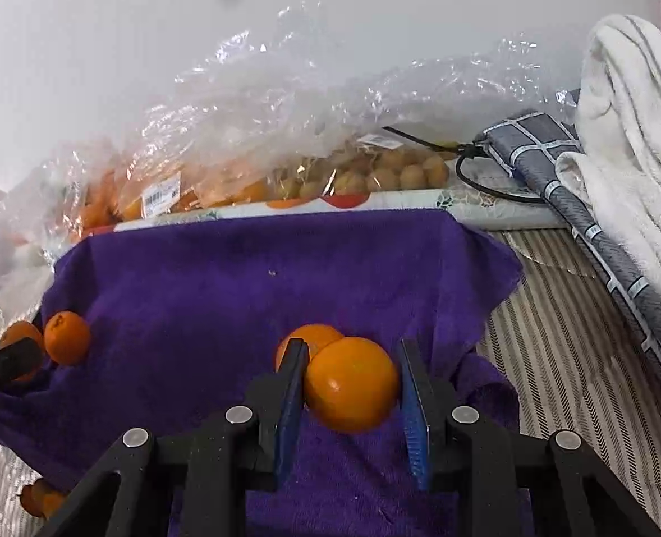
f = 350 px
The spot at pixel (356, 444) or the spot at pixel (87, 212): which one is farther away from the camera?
The spot at pixel (87, 212)
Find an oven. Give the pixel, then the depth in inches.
Not visible
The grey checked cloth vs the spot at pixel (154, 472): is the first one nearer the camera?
No
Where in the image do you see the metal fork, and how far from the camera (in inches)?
Not in this picture
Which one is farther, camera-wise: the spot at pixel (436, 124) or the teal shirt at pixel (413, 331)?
Can't see any teal shirt
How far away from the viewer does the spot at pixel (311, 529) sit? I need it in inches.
~4.7 inches
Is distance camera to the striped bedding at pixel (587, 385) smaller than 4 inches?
No
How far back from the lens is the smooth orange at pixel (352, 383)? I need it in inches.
~3.7 inches
